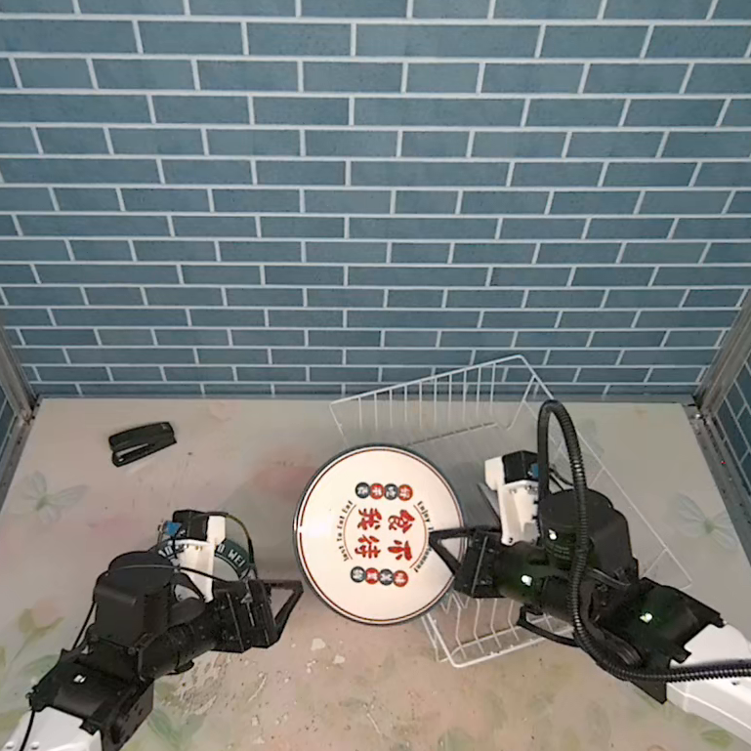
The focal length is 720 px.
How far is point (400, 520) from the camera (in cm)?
79.7
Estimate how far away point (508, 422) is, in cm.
119.4
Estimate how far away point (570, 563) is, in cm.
59.8
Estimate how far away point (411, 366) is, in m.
1.220
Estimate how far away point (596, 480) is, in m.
1.014
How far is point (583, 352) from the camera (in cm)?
119.7
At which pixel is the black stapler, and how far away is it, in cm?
(148, 438), 114.7 cm
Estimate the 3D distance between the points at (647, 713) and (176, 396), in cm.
88.2
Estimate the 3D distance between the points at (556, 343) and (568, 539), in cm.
66.7
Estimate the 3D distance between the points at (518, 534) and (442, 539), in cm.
9.1
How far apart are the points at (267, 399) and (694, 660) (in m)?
0.870
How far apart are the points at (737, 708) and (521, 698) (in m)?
0.412
